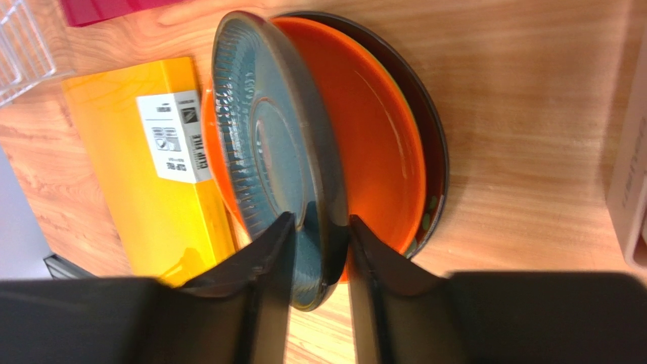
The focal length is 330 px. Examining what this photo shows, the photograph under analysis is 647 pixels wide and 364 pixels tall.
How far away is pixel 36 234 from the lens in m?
0.712

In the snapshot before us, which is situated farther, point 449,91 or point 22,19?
point 22,19

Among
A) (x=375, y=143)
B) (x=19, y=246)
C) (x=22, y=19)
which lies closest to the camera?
(x=375, y=143)

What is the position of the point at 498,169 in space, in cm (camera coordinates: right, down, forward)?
(8.6, -0.5, 15.6)

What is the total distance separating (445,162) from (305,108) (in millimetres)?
74

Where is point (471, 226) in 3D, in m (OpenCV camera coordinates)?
(0.081, 0.024, 0.173)

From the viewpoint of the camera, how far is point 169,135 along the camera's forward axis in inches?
10.06

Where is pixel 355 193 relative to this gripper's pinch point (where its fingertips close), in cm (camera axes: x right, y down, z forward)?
(1.8, -1.1, 1.3)

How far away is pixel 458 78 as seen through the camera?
151mm

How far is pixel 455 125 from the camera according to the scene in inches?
6.26

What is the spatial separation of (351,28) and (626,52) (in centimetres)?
10.7

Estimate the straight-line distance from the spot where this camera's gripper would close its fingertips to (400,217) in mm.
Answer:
39

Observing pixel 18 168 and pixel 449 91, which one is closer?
pixel 449 91

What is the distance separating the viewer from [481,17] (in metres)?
0.138

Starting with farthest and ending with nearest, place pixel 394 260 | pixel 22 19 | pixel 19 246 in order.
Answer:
pixel 19 246 > pixel 22 19 > pixel 394 260

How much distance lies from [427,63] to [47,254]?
91.4 cm

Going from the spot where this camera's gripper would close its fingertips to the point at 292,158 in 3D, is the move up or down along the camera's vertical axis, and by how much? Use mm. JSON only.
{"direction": "up", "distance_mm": 28}

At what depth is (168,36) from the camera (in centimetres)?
24.6

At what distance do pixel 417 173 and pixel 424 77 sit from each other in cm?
5.1

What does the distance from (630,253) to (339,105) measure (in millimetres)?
119

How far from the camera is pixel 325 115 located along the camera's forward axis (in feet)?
0.369

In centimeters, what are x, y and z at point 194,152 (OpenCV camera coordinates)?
(-9.7, -2.2, 25.4)

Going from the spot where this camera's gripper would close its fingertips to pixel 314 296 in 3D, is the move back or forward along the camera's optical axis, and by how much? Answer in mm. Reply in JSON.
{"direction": "back", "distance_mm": 19}

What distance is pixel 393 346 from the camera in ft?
0.189

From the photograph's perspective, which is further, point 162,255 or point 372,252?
point 162,255

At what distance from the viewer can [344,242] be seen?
0.385ft

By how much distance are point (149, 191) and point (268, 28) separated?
0.245m
